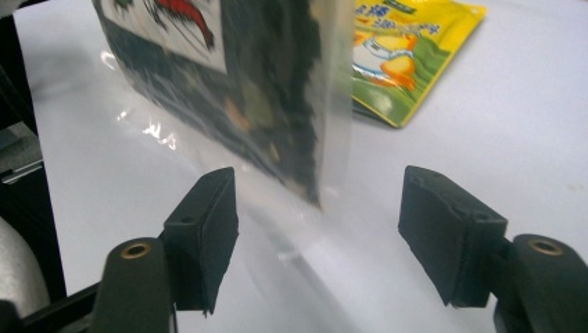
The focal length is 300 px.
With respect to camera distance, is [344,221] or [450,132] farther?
[450,132]

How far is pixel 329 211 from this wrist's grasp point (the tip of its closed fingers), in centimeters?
6.6

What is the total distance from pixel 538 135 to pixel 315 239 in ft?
0.54

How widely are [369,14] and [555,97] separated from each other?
170 millimetres

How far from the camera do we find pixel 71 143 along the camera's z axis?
9.00 inches

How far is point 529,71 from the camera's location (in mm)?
242

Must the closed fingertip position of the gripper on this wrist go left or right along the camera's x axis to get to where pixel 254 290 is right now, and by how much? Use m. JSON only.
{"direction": "left", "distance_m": 0.028}

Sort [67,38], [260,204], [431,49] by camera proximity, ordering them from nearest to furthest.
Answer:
[260,204] < [431,49] < [67,38]

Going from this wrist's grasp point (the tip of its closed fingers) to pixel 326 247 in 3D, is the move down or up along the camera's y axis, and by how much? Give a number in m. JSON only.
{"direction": "down", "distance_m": 0.037}

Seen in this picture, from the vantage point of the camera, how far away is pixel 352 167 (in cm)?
19.3

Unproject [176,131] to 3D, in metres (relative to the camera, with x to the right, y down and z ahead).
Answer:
(-0.088, -0.027, 0.228)

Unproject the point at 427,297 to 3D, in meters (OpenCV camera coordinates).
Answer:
(0.063, 0.061, 0.140)

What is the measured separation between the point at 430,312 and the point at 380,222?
49mm

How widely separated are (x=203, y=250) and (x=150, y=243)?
0.01 m

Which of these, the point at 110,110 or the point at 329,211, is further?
the point at 110,110

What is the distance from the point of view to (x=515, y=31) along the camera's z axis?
11.13 inches

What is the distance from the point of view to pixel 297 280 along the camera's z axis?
0.15 metres

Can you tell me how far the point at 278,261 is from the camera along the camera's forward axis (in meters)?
0.16

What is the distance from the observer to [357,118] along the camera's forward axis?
0.727 feet

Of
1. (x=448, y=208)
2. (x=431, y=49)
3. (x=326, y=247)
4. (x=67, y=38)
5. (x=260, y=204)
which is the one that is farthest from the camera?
(x=67, y=38)

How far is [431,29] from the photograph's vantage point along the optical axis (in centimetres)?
25.8

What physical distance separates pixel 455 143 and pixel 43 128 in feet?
1.03

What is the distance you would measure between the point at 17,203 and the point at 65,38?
7.46 inches

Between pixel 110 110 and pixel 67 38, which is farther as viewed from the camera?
pixel 67 38

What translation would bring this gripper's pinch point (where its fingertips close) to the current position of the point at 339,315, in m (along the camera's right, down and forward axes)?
(0.012, 0.062, 0.026)

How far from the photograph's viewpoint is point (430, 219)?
83mm

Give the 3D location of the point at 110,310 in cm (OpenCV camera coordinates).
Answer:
(-3.0, 2.4, 5.0)
